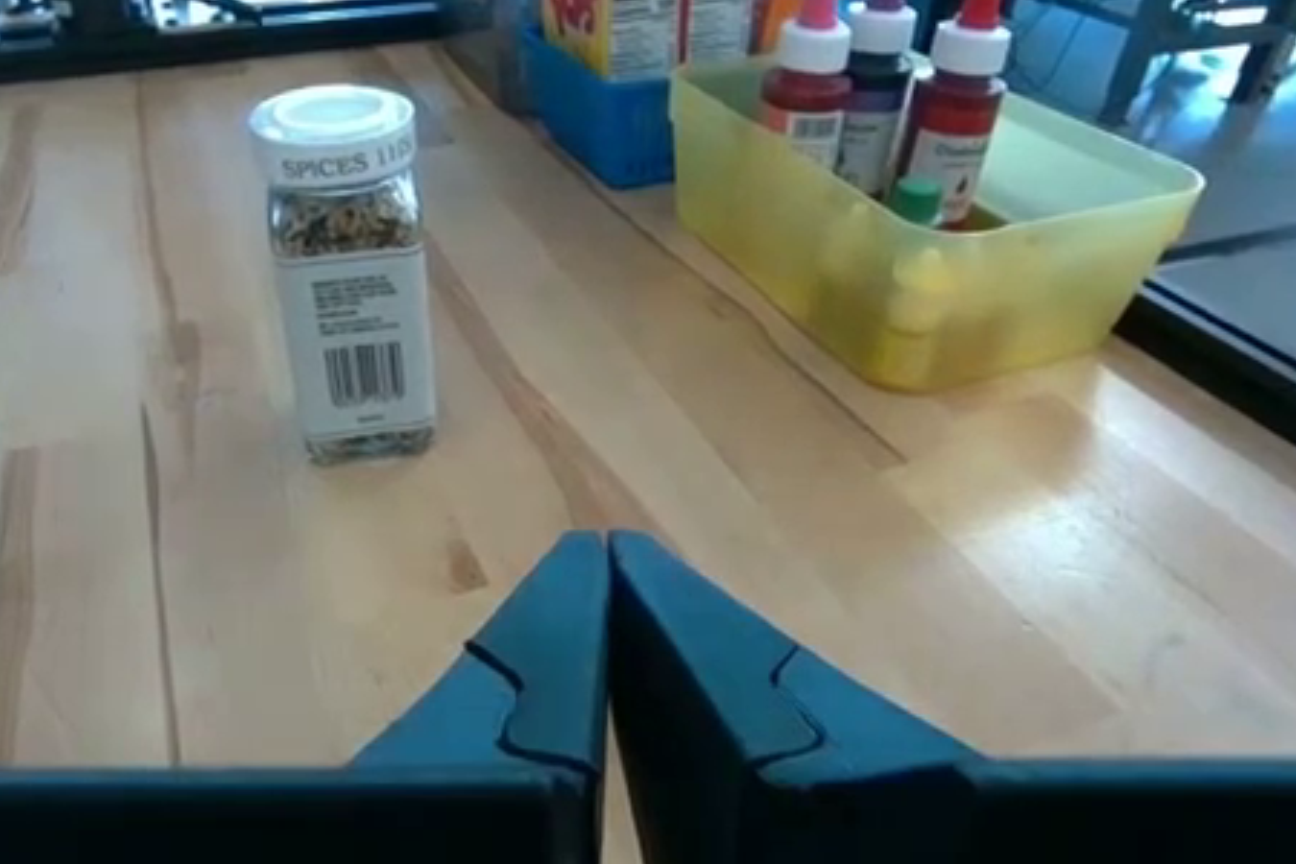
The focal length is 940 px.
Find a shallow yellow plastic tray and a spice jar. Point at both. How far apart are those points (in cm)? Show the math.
Shallow yellow plastic tray: at (946, 309), depth ≈ 31.0 cm
Spice jar: at (338, 128), depth ≈ 24.5 cm
Offset across the image ≈ 19.1 cm
Depth offset = 31.0 − 24.5 = 6.5 cm
Total distance = √(offset across the image² + depth offset²) = √(19.1² + 6.5²) = 20.2 cm
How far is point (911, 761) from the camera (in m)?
0.059
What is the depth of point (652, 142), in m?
0.460
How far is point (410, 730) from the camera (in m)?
0.063
